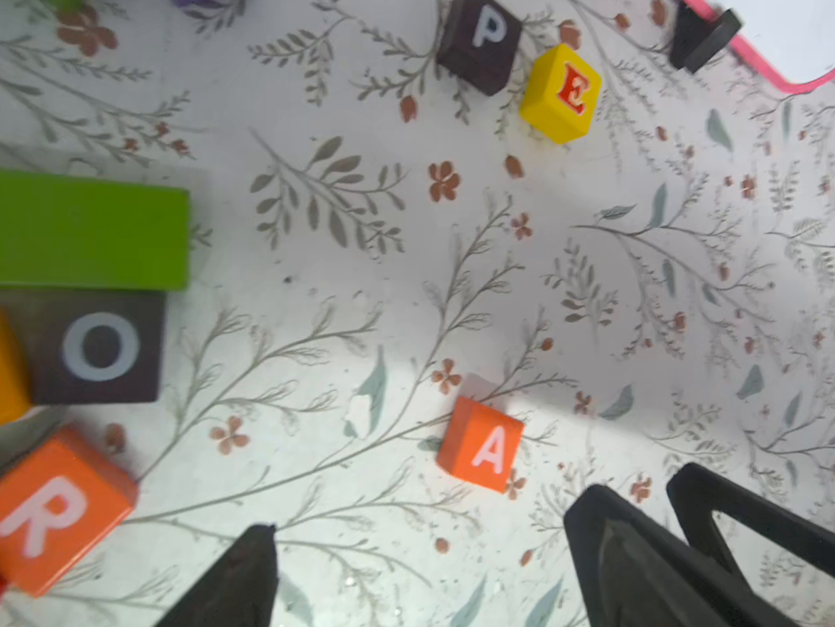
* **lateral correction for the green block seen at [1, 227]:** Left
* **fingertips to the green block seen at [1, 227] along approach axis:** 54 millimeters
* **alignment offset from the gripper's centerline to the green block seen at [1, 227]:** Left by 122 millimeters, up by 48 millimeters
